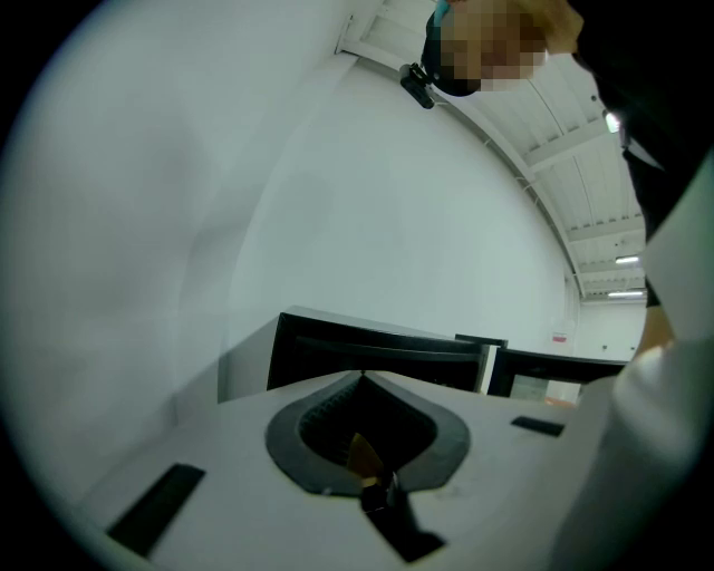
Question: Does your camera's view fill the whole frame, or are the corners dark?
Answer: The corners are dark, as the wide-angle view is cut off in a rounded shape.

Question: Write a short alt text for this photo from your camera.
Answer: Fisheye view of a white surface with a dark, hollow fitting, with a person in dark clothing leaning in under a high white ceiling.

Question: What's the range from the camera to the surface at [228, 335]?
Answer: 38.6 cm

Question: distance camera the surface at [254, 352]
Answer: 41.1 cm

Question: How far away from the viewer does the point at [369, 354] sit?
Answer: 20.0 cm

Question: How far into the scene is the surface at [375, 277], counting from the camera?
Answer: 56.0 cm

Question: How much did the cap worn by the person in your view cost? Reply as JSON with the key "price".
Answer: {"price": "can't tell from the photo"}

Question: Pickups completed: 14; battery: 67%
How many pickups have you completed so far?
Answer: 14 pickups

